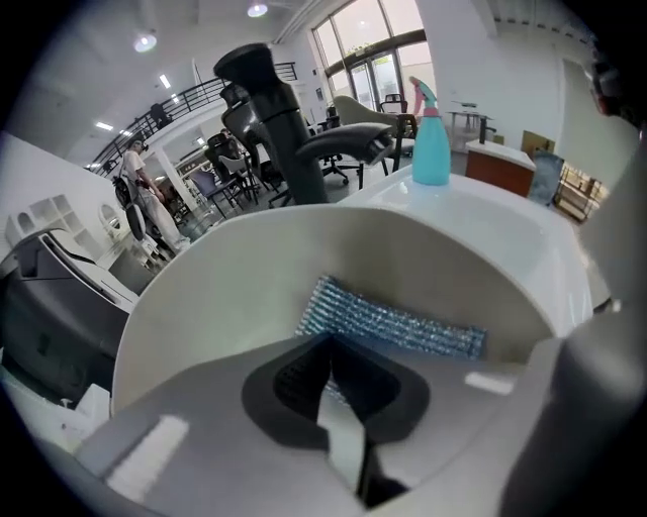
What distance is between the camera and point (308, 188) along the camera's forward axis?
0.154 m

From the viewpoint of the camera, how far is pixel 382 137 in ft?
0.261

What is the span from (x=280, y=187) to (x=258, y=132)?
1.188 metres

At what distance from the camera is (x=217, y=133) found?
158.1 cm

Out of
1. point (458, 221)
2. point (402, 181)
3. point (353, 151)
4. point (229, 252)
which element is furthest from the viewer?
point (402, 181)

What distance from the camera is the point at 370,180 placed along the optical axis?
159.9 centimetres

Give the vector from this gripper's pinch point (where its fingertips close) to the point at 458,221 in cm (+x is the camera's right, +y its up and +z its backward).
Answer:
(19.6, 11.3, -8.4)

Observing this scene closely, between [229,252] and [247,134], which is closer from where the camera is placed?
[229,252]

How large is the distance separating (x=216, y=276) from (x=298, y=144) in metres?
0.143

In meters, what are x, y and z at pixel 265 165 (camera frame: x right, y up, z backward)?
(-0.540, 0.809, -1.124)

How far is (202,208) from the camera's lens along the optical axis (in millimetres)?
3407

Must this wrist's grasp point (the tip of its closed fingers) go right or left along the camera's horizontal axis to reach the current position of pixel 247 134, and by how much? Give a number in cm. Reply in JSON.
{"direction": "left", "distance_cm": 67.2}

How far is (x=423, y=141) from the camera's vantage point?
228 mm

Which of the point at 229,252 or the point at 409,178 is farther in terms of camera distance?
the point at 409,178

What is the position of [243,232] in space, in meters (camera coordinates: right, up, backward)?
(-0.070, 0.022, -0.114)

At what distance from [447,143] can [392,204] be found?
19.6cm

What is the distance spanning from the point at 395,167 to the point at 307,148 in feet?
3.108

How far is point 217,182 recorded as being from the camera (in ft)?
6.828

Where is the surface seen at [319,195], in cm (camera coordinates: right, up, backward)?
(-1.0, 7.3, -16.5)

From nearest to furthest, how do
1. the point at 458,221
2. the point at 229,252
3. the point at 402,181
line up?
the point at 229,252, the point at 458,221, the point at 402,181

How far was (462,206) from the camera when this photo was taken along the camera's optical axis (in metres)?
0.212

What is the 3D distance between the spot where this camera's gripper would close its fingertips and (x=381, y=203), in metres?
0.237

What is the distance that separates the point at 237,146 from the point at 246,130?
4.569 feet

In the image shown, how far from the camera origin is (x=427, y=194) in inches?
10.07

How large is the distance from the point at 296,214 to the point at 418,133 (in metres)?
0.325

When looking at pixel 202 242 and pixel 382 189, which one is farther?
pixel 382 189
